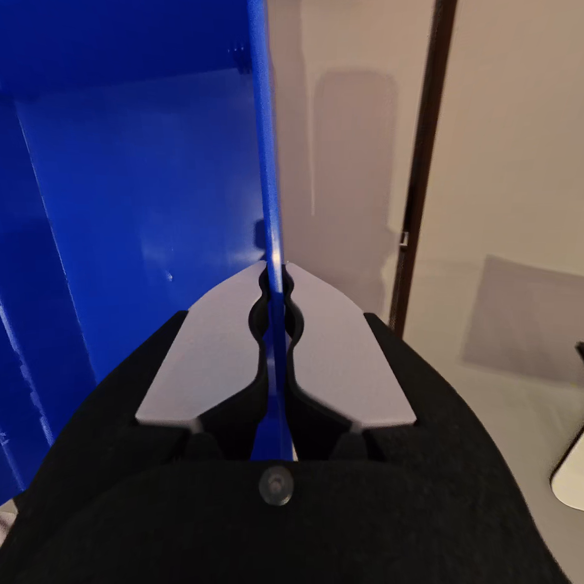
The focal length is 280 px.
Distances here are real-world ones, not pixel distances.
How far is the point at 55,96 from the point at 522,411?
1.434 feet

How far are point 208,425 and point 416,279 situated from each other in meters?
0.208

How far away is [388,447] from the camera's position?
0.197ft

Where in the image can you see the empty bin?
(123, 169)

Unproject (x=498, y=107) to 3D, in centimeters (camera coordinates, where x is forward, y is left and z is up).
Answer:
(18.9, -13.3, 11.9)

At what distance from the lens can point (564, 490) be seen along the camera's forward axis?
27.5 centimetres

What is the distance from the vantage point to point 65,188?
0.670ft

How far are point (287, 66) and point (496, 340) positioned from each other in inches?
9.95

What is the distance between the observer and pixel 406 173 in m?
0.181

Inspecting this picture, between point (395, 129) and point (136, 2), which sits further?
point (395, 129)

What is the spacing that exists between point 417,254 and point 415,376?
0.558 feet

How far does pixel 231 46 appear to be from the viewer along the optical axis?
15.1cm

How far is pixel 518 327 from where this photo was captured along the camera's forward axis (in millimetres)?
235

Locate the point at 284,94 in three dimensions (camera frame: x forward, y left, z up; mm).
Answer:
(174, 5, 122)

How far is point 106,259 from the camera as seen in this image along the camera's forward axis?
0.221 metres

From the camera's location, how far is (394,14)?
157 mm

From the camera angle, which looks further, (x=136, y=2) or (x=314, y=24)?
(x=314, y=24)

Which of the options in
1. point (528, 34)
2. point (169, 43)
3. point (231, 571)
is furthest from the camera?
point (528, 34)
